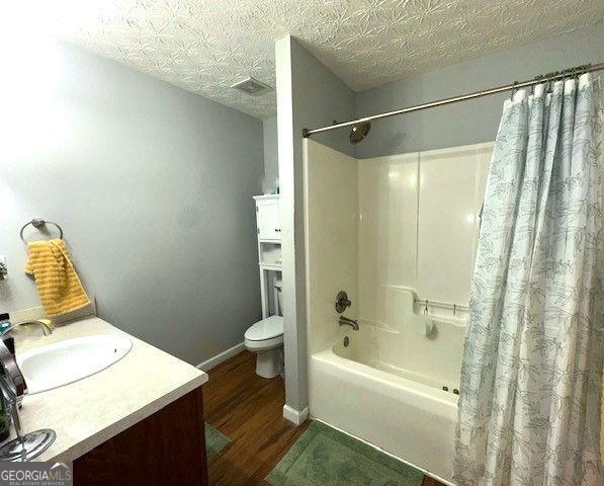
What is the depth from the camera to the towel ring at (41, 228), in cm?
134.8
